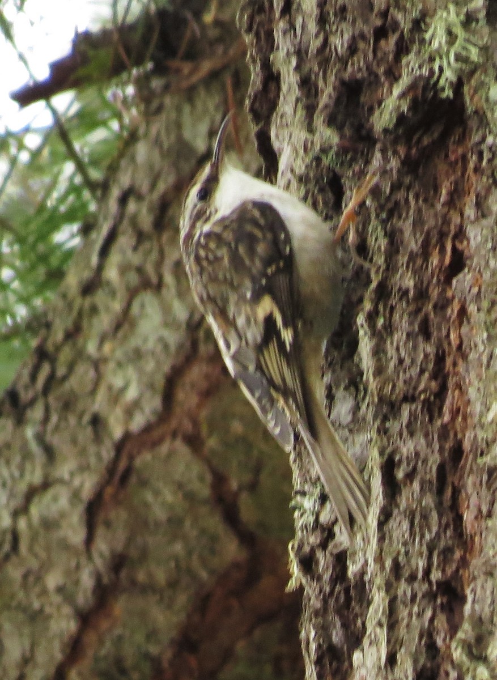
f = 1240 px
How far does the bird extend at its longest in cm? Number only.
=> 12.0
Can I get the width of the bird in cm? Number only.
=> 3.7
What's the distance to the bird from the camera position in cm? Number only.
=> 34.0
